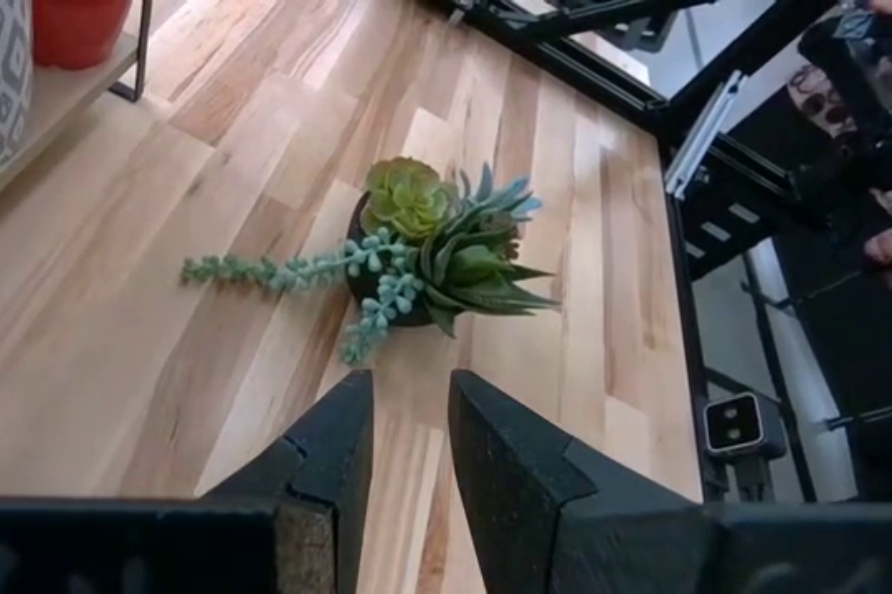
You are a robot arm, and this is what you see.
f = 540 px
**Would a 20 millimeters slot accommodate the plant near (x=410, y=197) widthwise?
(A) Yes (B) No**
B

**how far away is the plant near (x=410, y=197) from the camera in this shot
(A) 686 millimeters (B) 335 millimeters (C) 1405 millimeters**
B

